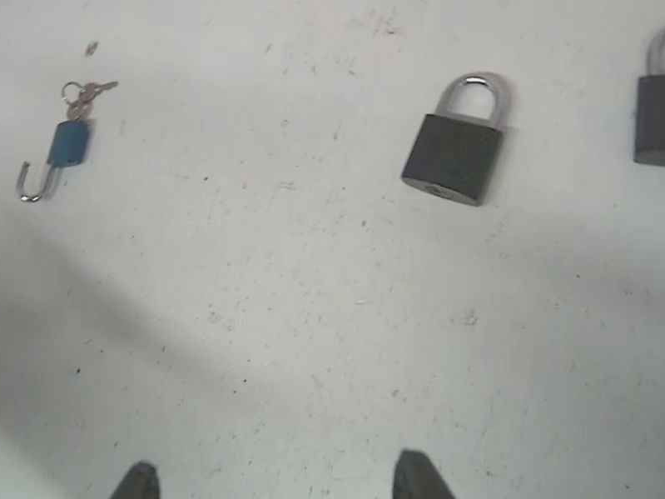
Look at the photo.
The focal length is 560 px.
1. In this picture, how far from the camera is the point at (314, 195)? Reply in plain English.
The camera is separated from the point at (314, 195) by 256 mm.
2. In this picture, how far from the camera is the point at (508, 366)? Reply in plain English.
The camera is separated from the point at (508, 366) by 210 mm.
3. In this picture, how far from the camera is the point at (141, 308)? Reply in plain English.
The camera is separated from the point at (141, 308) by 273 mm.
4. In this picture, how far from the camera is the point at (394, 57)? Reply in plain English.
The camera is separated from the point at (394, 57) by 263 mm.
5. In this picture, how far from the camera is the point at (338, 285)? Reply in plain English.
The camera is separated from the point at (338, 285) by 241 mm.
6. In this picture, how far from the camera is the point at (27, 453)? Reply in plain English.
The camera is separated from the point at (27, 453) by 272 mm.
